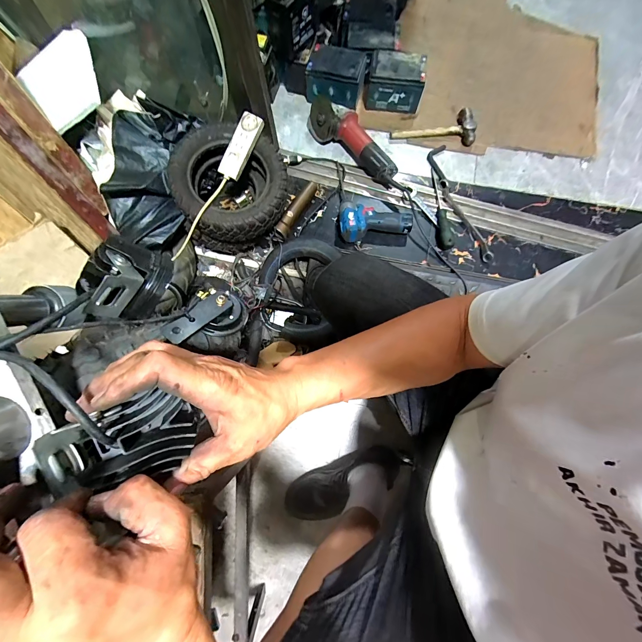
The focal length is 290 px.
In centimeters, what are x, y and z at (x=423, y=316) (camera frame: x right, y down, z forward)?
(12.5, -0.6, 35.8)

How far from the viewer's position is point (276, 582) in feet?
2.30

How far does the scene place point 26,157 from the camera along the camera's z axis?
0.56 m

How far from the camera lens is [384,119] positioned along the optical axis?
2.942 ft

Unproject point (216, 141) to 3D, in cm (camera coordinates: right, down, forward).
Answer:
(-23.8, -40.8, 66.7)

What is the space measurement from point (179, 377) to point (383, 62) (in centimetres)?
97.9

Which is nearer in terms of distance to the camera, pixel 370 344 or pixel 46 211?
pixel 370 344

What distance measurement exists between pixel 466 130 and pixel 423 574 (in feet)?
3.45

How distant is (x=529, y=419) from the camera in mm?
256

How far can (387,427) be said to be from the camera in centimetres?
76.7

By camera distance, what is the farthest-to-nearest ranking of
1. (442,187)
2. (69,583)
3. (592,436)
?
1. (442,187)
2. (592,436)
3. (69,583)

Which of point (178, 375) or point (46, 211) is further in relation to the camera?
point (46, 211)

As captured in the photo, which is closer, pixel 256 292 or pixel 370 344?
pixel 370 344

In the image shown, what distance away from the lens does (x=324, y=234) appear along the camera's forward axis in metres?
0.79

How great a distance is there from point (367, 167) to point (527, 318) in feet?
2.27

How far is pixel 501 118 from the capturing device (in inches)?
33.57

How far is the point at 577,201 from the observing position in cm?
81.9

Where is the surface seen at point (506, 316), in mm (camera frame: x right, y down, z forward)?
(185, -4, 294)

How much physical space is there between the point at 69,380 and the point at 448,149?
995mm

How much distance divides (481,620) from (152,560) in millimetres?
272

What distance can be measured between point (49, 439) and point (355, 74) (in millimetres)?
1013

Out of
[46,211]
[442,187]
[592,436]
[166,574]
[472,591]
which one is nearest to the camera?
[166,574]

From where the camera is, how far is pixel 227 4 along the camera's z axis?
0.51 metres
